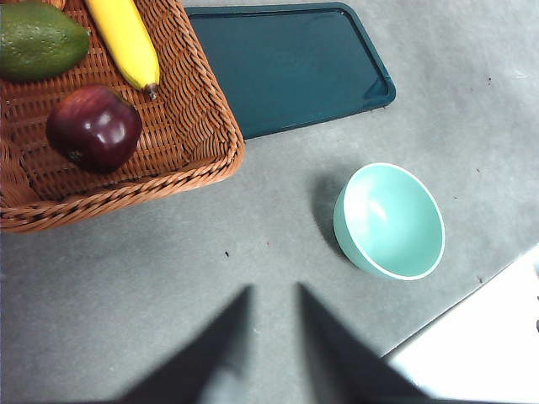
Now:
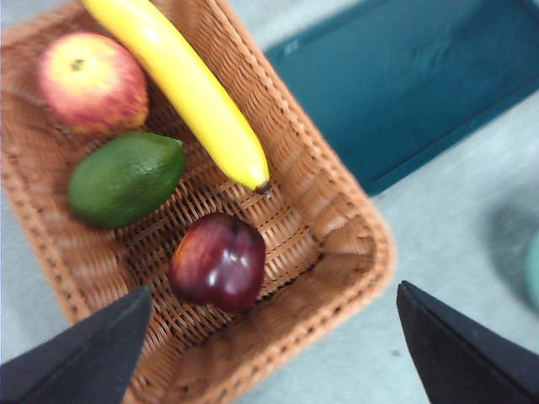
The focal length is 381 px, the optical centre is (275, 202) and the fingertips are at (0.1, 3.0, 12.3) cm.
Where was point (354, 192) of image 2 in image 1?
[226, 106]
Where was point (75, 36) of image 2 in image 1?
out of view
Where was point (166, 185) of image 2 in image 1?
[66, 55]
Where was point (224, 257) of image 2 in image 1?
[106, 111]
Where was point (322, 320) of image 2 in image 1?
[174, 181]
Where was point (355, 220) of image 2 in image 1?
[222, 127]
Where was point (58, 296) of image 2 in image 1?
out of view
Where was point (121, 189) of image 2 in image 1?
[28, 37]
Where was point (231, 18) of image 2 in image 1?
out of view
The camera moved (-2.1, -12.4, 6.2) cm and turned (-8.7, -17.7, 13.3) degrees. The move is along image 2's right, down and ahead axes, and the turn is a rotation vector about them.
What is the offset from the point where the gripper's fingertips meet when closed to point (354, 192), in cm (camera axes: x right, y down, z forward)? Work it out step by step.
Same point in image 1: (226, 106)
Lens distortion: small
Without the rotation = (226, 106) rotated by (8.7, 17.7, -13.3) degrees = (315, 43)
Disparity in y = 43 − 192 = -149 px
Pixels from centre = 43 − 202 = -159 px
Depth = (focal length × move down − pixels from centre × move ahead) / disparity = (381 × (-12.4) − (-159) × 6.2) / (-149) = (-4724.4 − (-985.8)) / (-149) = -3738.6 / (-149) = 25.1 cm
Right of the camera = (x − centre x) × depth / focal length = (354 − 275) × 25.1 / 381 = 5.2 cm
Down from the camera = (y − centre y) × depth / focal length = (192 − 202) × 25.1 / 381 = -0.7 cm
From the fingertips = (right, down, depth) − fingertips = (5.2, -0.7, 25.1) − (0.1, 3.0, 12.3) = (5.1, -3.7, 12.8) cm
Between the fingers? no
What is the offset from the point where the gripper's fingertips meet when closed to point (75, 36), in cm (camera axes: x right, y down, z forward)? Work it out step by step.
Same point in image 1: out of view, so can't triangulate
Estimated depth ≈ 26.5 cm
Right of the camera = (x − centre x) × depth / focal length = (75 − 275) × 26.5 / 381 = -13.9 cm
Down from the camera = (y − centre y) × depth / focal length = (36 − 202) × 26.5 / 381 = -11.5 cm
From the fingertips = (right, down, depth) − fingertips = (-13.9, -11.5, 26.5) − (0.1, 3.0, 12.3) = (-14.0, -14.5, 14.2) cm
Between the fingers? no
